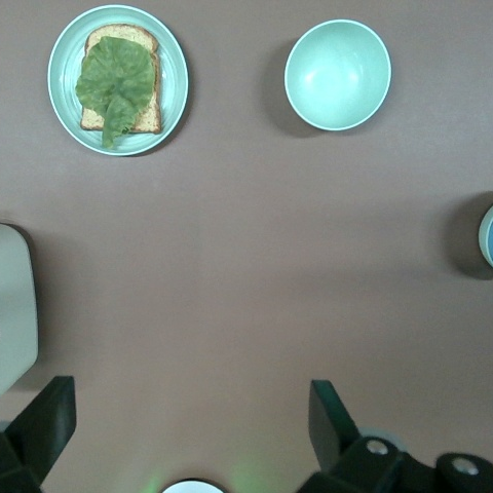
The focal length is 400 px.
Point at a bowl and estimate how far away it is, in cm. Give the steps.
Position in the image: (339, 64)
Edge pixels: (285, 74), (390, 74)
Apparent span = 390 - 285 = 105 px
Real span ≈ 13.5 cm
Distance from the camera = focal length × real span / apparent span = 400 × 13.5 / 105 = 51.4 cm
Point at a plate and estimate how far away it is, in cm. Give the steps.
Position in the image: (65, 66)
Edge pixels: (47, 80), (187, 80)
Apparent span = 187 - 47 = 140 px
Real span ≈ 19.8 cm
Distance from the camera = focal length × real span / apparent span = 400 × 19.8 / 140 = 56.6 cm
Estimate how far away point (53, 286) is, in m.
0.643
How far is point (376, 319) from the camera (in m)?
0.625
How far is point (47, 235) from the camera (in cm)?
62.7
